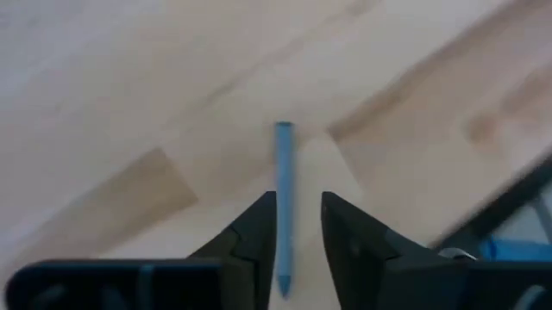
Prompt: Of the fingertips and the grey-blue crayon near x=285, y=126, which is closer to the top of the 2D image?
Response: The grey-blue crayon near x=285, y=126

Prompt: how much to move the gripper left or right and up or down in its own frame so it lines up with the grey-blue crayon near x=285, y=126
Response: Left: 0.007 m; up: 0.023 m

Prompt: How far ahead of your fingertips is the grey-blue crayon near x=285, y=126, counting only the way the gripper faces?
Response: ~0.037 m

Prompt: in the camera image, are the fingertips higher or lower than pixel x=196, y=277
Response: Higher

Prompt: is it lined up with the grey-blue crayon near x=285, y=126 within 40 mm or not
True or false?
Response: True

